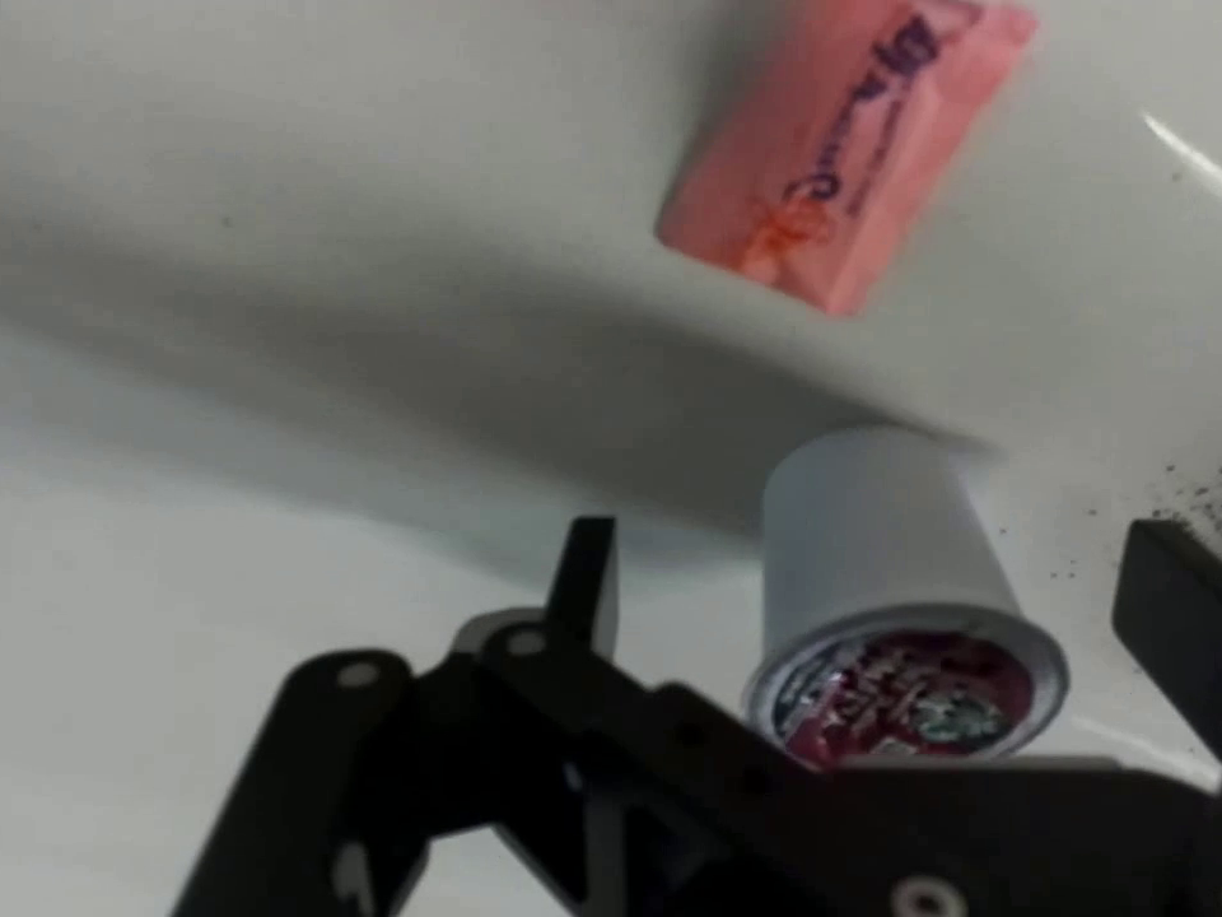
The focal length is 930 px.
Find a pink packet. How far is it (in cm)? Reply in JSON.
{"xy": [849, 158], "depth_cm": 12.0}
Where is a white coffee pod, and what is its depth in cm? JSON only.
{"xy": [881, 541], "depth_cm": 14.1}
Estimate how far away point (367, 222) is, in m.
0.13
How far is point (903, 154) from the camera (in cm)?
12.0
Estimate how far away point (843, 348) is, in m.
0.15
